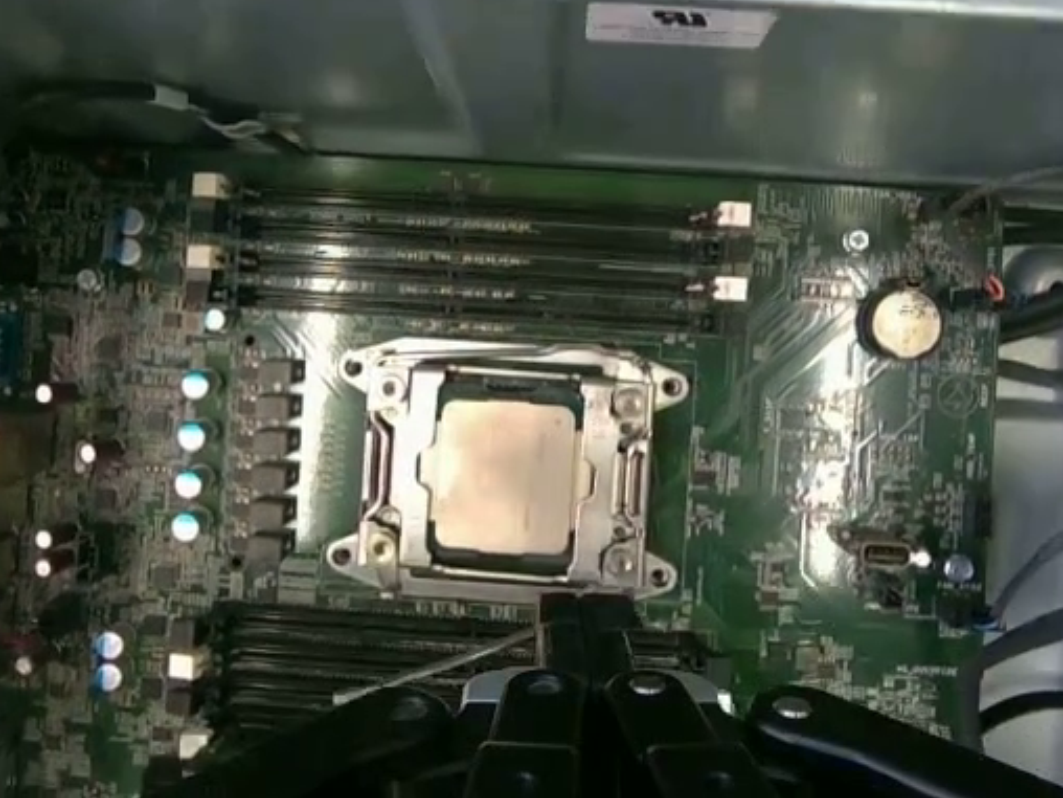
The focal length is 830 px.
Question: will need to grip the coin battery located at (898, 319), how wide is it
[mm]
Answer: About 24 mm.

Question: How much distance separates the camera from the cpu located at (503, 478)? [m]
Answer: About 0.240 m.

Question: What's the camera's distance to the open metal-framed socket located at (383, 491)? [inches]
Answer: About 9.6 in.

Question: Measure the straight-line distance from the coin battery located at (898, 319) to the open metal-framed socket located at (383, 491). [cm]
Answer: About 15.9 cm.

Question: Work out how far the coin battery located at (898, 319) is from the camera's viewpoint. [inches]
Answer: About 9.5 in.

